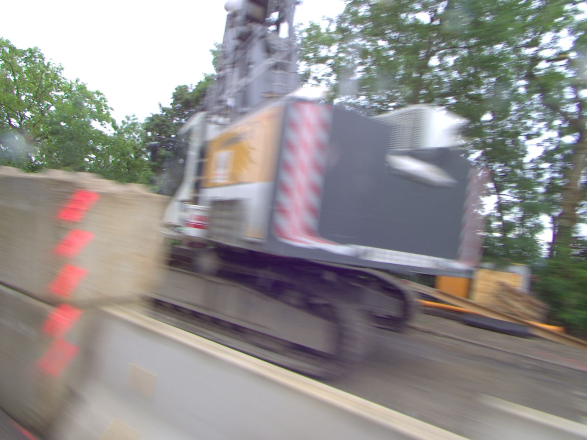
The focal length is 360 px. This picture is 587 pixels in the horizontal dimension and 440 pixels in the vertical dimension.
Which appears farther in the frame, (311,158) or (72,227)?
(311,158)

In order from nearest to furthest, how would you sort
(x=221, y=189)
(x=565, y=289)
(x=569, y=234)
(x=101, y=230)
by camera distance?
(x=101, y=230) → (x=221, y=189) → (x=565, y=289) → (x=569, y=234)

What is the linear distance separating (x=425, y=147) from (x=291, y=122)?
2274mm

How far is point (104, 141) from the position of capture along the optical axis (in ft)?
74.7

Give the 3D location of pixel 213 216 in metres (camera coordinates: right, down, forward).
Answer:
(-1.03, -0.04, 4.63)

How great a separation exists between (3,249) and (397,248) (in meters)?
3.42

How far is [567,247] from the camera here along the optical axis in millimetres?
9567

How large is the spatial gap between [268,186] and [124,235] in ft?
4.76

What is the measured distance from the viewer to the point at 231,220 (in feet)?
13.5

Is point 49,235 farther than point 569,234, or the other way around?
point 569,234

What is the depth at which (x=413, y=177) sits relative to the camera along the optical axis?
150 inches

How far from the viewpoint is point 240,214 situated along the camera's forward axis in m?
3.86

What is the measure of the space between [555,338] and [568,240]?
321cm

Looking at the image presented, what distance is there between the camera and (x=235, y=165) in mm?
4369

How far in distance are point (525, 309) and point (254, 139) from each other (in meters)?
8.66

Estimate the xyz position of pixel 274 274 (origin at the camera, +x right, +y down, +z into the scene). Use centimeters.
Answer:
(-24, 66, 454)

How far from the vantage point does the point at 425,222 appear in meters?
3.95

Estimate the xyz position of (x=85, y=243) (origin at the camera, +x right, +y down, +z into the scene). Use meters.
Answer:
(-1.36, 0.15, 2.34)

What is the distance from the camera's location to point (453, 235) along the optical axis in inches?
166

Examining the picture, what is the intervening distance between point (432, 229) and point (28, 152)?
3096 centimetres

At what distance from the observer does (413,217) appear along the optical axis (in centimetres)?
388

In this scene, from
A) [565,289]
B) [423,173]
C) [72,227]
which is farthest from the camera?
[565,289]

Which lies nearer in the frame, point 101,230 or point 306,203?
point 101,230
